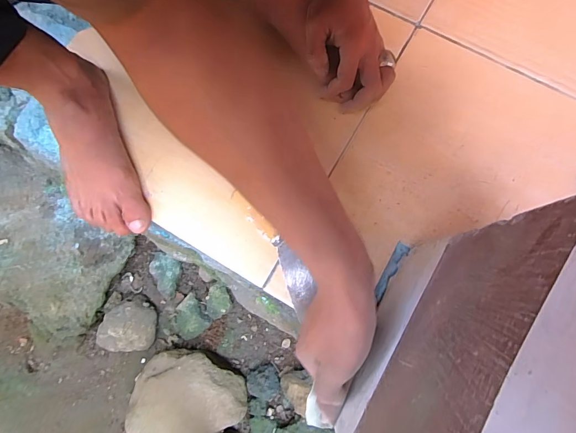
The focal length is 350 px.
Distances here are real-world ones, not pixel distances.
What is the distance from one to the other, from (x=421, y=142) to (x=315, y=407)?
0.334 meters

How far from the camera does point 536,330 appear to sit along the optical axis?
0.432 feet

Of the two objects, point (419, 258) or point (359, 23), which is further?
point (359, 23)

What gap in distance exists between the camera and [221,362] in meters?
0.794

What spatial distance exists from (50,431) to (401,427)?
944 mm

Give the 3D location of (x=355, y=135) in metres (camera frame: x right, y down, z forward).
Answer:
(0.084, -0.100, 0.433)

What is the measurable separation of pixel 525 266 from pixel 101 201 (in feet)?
1.331

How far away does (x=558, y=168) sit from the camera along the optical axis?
417 mm

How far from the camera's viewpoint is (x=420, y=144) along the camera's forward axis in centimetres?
43.1

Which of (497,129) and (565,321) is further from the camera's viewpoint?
(497,129)

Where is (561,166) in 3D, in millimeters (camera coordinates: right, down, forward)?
(330, -60, 417)

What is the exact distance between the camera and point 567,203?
0.158m

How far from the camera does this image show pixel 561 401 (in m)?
0.106

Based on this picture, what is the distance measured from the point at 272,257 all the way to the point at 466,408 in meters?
0.280

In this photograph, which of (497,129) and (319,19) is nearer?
(319,19)

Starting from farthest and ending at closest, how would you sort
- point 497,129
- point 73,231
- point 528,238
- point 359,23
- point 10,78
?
point 73,231 → point 497,129 → point 359,23 → point 10,78 → point 528,238

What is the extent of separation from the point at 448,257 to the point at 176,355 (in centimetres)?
68.2

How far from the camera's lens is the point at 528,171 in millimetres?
416

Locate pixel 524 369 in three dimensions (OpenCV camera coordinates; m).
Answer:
(0.087, 0.056, 0.127)

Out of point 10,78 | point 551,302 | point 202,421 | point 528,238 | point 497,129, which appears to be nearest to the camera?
point 551,302

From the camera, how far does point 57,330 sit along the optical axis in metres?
0.802

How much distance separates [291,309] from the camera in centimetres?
40.9

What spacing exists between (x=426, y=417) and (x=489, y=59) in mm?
456
